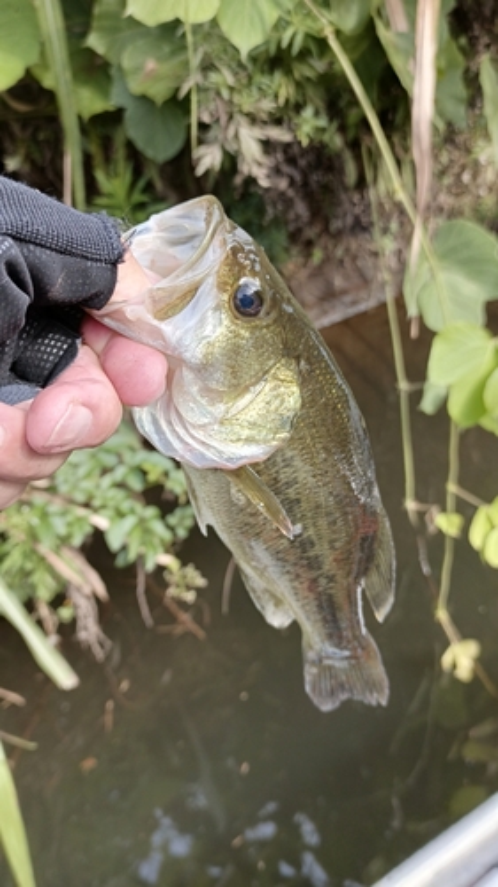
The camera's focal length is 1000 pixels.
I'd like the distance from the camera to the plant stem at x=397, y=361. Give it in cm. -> 58.4 centimeters
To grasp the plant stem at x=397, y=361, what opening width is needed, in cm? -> 0.4 centimeters
